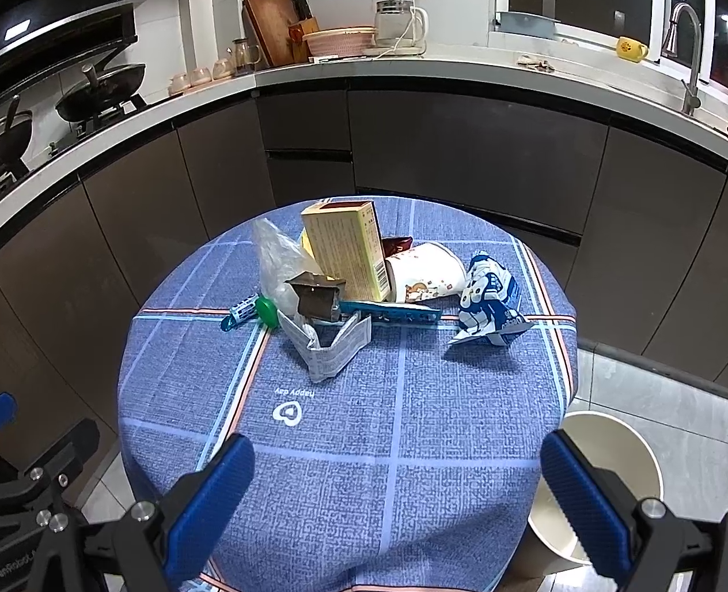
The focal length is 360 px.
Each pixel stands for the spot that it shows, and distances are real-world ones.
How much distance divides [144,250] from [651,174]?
1281mm

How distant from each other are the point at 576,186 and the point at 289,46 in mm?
1250

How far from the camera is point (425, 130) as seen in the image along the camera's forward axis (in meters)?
0.837

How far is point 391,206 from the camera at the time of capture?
579 millimetres

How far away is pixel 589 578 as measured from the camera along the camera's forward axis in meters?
0.480

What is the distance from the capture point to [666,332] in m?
0.773

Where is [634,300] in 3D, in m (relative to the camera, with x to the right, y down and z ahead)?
(0.756, -0.008, 0.786)

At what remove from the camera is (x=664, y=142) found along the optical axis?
0.524 meters

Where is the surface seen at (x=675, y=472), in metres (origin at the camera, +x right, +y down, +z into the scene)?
(0.868, 0.472, 0.606)

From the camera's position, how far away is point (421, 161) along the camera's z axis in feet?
2.947

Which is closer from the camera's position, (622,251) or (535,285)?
(535,285)

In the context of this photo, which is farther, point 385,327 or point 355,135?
point 355,135

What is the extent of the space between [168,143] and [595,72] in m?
1.381

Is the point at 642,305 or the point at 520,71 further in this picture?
the point at 642,305

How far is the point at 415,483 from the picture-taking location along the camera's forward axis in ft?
0.765

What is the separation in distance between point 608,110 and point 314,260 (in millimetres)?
727

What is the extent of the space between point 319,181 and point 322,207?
0.816 meters

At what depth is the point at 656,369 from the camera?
852 millimetres

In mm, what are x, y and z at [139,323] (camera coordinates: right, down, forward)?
(-306, 28, 411)

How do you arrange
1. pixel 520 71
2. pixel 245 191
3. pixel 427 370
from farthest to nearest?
1. pixel 245 191
2. pixel 520 71
3. pixel 427 370

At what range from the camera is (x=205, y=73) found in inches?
45.61

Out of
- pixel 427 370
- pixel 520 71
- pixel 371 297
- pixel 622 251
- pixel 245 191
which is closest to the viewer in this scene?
pixel 427 370

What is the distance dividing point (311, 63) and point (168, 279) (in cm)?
80.3
